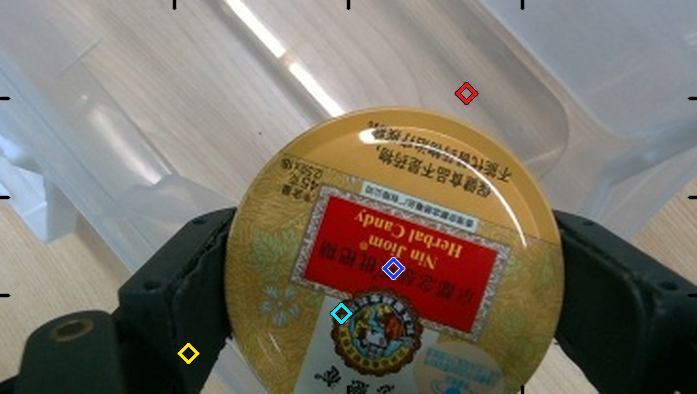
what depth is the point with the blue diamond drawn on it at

about 7.8 cm

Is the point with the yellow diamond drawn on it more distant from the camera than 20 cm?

no

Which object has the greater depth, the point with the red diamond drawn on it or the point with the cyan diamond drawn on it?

the point with the red diamond drawn on it

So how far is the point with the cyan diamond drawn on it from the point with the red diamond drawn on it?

about 17.2 cm

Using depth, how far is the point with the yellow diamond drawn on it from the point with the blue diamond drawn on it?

about 3.9 cm

